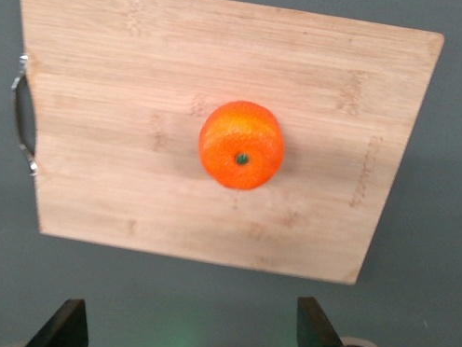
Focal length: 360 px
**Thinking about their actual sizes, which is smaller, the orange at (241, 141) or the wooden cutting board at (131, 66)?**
The orange.

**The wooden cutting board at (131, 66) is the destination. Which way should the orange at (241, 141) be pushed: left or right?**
Left.

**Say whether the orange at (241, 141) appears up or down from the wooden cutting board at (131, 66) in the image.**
Down.

